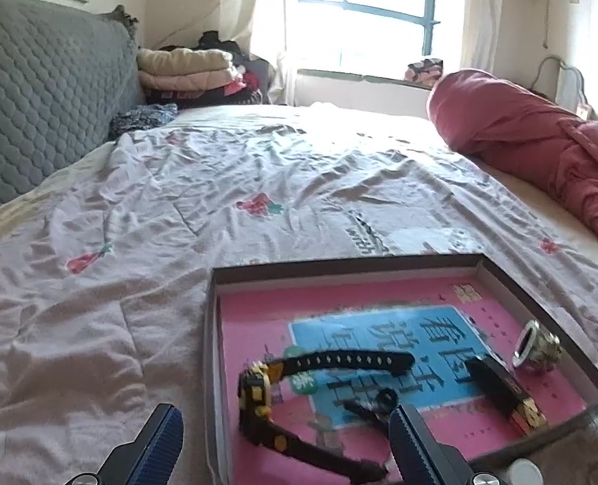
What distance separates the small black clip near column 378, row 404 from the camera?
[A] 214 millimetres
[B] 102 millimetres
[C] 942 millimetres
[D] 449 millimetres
A
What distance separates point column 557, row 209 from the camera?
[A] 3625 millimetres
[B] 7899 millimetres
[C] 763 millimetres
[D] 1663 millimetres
C
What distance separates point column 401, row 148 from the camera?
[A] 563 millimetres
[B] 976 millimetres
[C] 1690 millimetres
B
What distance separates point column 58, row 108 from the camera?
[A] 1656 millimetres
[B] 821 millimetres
B
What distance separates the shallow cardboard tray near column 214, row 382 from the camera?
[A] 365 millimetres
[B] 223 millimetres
B
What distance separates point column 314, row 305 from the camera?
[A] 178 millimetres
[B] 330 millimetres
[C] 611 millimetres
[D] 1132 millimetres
B
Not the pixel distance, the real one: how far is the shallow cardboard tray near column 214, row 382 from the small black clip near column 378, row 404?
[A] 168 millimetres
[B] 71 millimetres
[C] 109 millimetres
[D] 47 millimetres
C
